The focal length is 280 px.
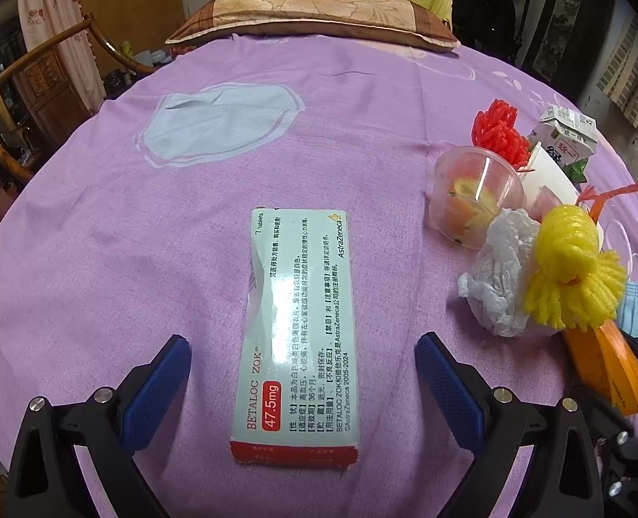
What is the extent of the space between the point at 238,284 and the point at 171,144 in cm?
14.3

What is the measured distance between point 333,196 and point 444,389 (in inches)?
4.59

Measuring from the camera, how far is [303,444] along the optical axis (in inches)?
3.04

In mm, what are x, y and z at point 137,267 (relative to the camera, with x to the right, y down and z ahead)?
(-97, 5, 126)

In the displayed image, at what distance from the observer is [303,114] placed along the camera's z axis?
207 mm

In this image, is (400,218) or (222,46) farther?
(222,46)

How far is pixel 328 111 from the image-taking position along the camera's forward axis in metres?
0.213

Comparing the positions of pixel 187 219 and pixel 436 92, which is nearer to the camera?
pixel 187 219

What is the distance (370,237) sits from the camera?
0.143m

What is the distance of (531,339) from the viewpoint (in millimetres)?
114

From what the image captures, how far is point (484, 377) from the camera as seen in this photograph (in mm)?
105

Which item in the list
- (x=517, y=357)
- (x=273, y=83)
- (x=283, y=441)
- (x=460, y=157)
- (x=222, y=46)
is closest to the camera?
(x=283, y=441)

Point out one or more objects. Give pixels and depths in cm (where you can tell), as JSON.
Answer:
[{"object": "pillow", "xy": [308, 14]}, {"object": "white Betaloc box", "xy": [300, 331], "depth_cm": 9.9}]

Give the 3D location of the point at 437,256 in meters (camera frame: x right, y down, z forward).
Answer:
(0.064, -0.001, 0.139)

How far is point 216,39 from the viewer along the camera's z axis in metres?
0.380

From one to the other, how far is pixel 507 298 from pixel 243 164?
170 millimetres

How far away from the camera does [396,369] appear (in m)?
0.107

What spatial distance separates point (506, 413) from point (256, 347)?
87 millimetres
